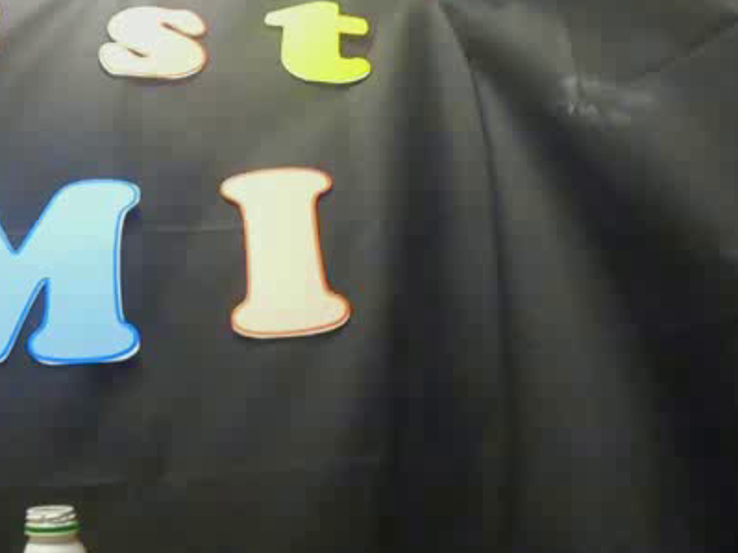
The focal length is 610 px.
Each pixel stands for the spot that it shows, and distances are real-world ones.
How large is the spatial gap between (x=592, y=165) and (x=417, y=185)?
1.022ft

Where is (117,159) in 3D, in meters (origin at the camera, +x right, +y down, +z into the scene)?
(-0.382, -0.231, 0.890)

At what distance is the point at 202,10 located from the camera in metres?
1.109

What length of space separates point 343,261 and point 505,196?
290 millimetres

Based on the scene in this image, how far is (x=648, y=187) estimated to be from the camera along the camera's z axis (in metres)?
0.699

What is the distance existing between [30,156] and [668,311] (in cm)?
92.5

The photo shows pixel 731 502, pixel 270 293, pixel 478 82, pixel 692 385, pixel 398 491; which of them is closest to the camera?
pixel 731 502

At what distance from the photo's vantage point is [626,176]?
74.0cm

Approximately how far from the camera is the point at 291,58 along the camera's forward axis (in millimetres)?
1112

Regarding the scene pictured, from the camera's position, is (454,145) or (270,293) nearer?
(270,293)

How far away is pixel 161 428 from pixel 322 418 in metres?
0.214

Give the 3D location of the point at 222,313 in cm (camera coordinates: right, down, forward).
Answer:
(-20.0, 5.4, 82.2)

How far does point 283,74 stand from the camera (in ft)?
3.546

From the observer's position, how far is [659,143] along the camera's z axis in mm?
692

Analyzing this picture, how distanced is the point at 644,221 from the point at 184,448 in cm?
66.4

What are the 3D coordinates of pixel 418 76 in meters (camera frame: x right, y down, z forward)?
(0.103, -0.466, 1.156)

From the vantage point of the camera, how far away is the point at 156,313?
79.2cm

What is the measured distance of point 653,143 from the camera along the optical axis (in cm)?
70.1

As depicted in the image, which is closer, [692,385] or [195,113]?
[692,385]

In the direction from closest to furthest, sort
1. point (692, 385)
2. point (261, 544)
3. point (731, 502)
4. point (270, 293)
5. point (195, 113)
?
point (731, 502), point (692, 385), point (261, 544), point (270, 293), point (195, 113)

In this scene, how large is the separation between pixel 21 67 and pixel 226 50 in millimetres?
378

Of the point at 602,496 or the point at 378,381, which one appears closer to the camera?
the point at 602,496

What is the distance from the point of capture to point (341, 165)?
1011 mm
